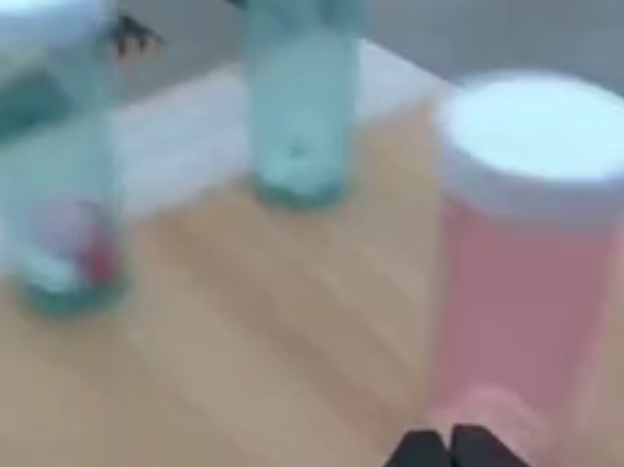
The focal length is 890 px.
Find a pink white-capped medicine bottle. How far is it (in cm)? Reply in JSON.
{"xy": [548, 144], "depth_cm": 10.4}
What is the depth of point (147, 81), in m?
2.268
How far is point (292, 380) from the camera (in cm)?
15.9
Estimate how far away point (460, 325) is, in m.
0.126
